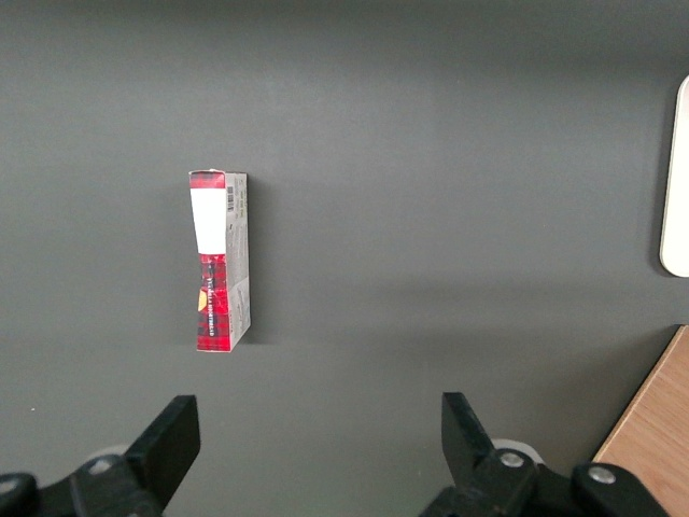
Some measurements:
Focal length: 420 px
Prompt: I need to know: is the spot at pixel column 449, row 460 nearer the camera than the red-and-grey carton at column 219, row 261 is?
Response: yes

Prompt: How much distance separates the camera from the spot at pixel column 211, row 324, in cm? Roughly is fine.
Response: 47 cm

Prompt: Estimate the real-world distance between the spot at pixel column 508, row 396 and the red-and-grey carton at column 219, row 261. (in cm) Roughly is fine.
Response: 43 cm

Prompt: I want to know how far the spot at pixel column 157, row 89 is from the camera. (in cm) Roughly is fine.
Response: 51 cm

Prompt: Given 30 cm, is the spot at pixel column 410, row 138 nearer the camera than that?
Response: no

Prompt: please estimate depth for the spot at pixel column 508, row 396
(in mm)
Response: 587 mm

